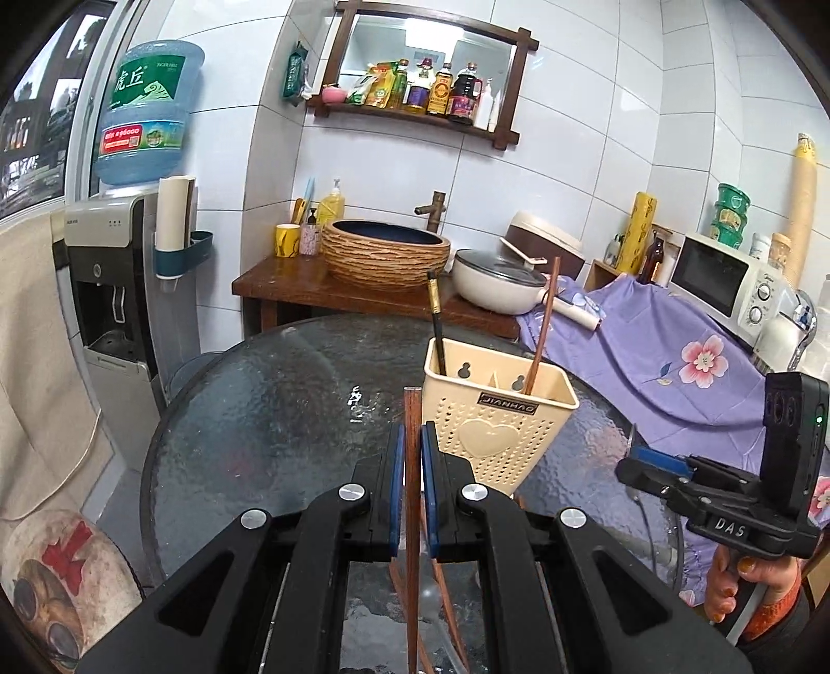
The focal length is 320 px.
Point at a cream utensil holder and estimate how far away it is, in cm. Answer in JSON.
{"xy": [499, 429], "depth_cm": 27.6}
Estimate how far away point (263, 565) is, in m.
0.047
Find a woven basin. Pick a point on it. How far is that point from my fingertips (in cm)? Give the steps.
Where the fingertips would meet: pixel (414, 431), depth ≈ 13.1 cm
Woven basin: pixel (367, 253), depth ≈ 77.2 cm
Forward = object depth - fingertip depth = 77.2 - 13.1 = 64.1 cm
Right of the fingertips ≈ -11.9 cm
Down from the fingertips ≈ -27.4 cm
Straight-line distance = √(forward² + right² + down²) = √(64.1² + (-11.9)² + (-27.4)²) = 70.7 cm
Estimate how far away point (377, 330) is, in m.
0.664
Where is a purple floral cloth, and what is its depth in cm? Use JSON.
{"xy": [664, 363], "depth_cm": 73.4}
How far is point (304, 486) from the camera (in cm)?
30.7
